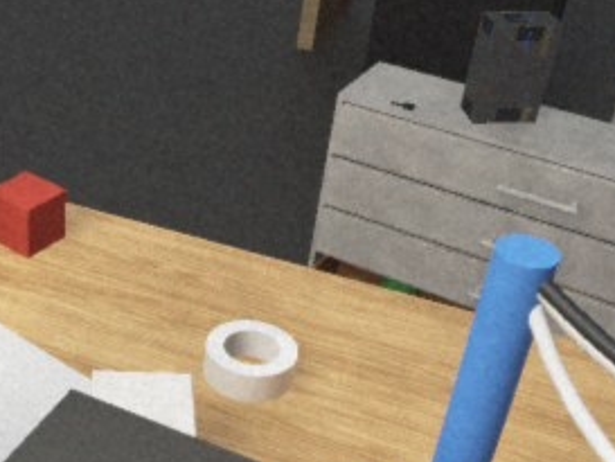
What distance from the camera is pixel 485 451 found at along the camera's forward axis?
476 mm

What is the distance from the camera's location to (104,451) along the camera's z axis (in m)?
0.449

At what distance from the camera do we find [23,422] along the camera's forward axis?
0.589 m

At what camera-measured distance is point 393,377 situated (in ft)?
2.199

